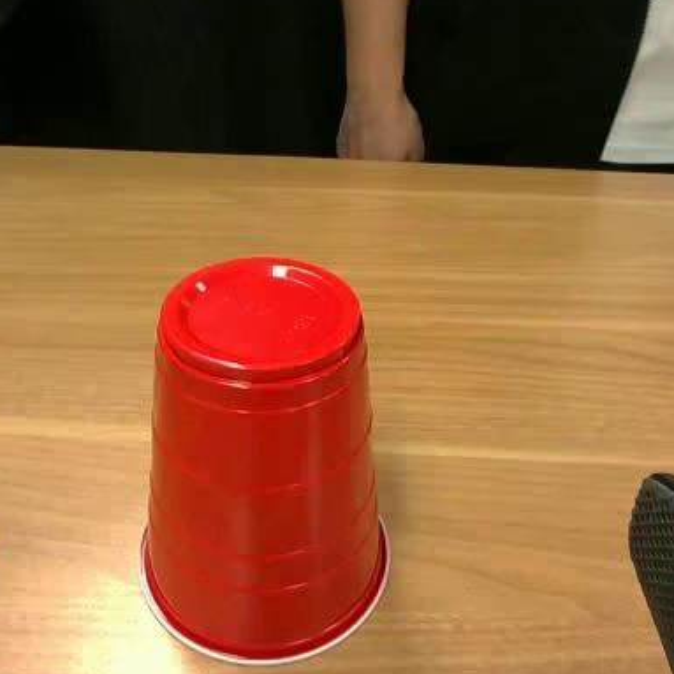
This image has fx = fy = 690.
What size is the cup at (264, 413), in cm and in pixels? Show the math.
Actual size ≈ 13.5 cm
Endpoints: (264, 257), (264, 662)
Size in pixels = 662 − 257 = 405 px
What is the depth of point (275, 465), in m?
0.193
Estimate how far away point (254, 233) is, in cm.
49.2
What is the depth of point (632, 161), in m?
0.644
